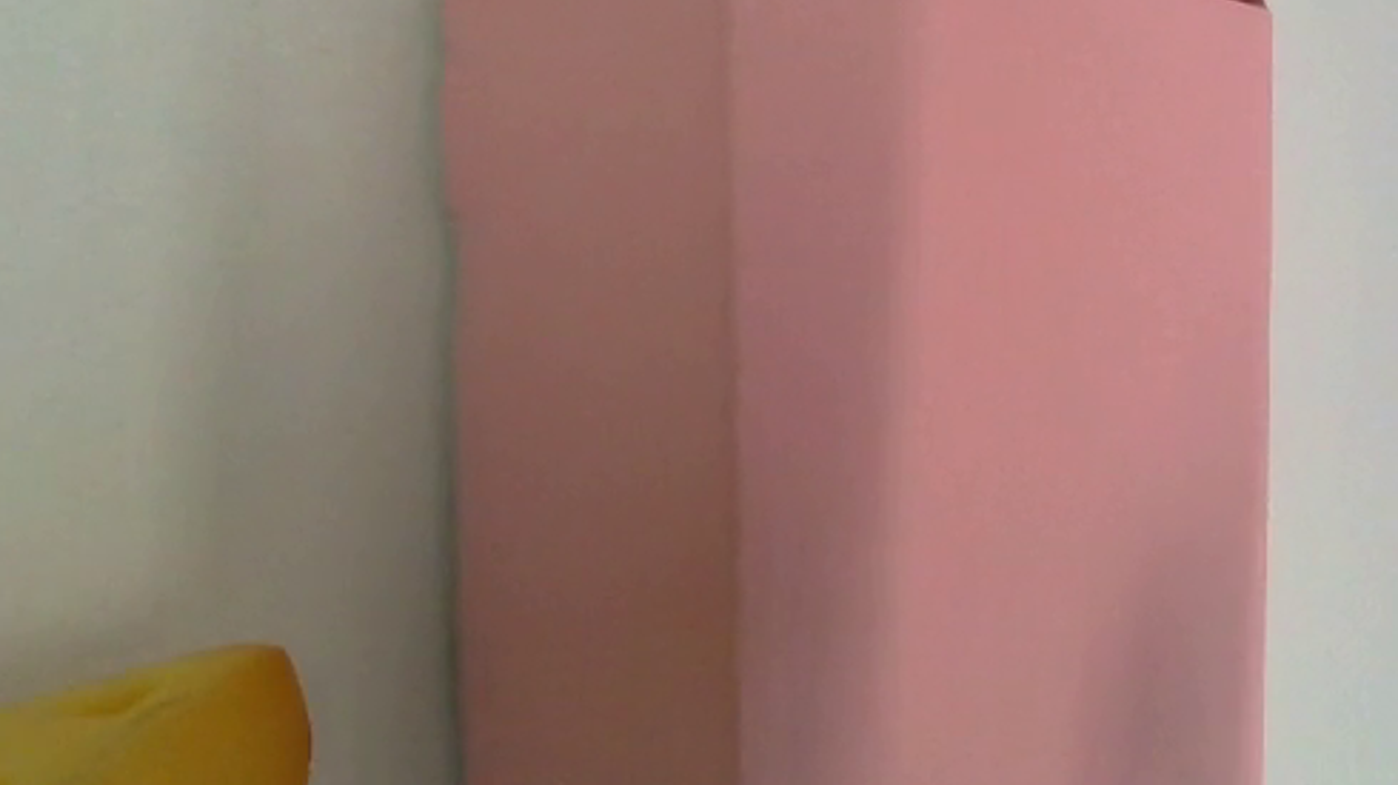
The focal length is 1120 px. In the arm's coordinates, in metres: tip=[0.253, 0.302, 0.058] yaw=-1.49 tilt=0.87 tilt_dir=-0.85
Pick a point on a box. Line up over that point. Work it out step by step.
Box: at (857, 441)
Going straight down, the gripper lands at: (857, 685)
Offset right in the picture ≈ 0.000 m
Offset up in the picture ≈ 0.021 m
Picture right, in the arm's axes = (cos(yaw), sin(yaw)) = (cos(-1.49), sin(-1.49)) = (0.081, -0.997)
Picture up, in the arm's axes = (-sin(yaw), cos(yaw)) = (0.997, 0.081)
Move = offset right × picture right + offset up × picture up = 0.000 × (0.081, -0.997) + 0.021 × (0.997, 0.081) = (0.021, 0.002) m
Goal = tip + move = (0.253, 0.302) + (0.021, 0.002) = (0.274, 0.304) m
Length of the move = √(0.021² + 0.002²) = 0.021 m
Lined up before moving (within 0.02 m)? 0.021 ≥ 0.02, so no
